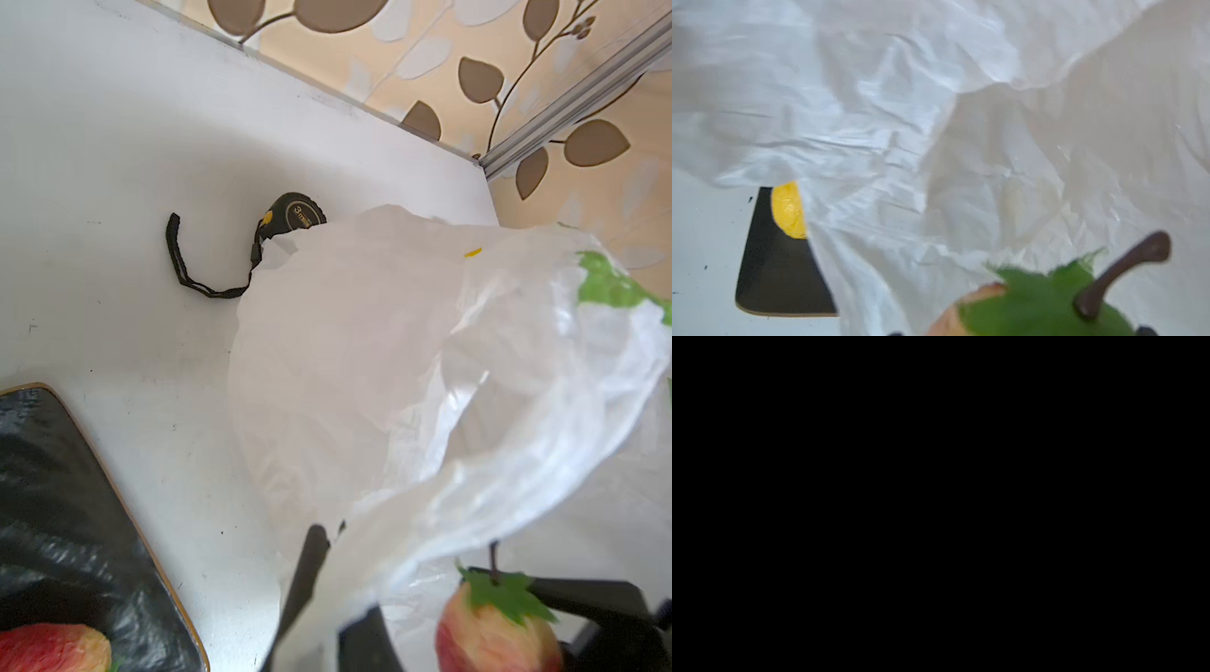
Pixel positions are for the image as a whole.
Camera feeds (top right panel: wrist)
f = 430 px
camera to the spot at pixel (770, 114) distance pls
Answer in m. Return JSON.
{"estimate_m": 0.130}
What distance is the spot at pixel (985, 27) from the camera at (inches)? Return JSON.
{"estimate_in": 4.3}
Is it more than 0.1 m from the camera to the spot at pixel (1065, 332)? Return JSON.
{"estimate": false}
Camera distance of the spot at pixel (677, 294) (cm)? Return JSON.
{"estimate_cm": 43.2}
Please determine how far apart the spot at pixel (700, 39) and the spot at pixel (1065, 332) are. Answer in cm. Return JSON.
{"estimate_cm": 10.9}
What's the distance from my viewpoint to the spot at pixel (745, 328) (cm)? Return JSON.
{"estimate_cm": 37.8}
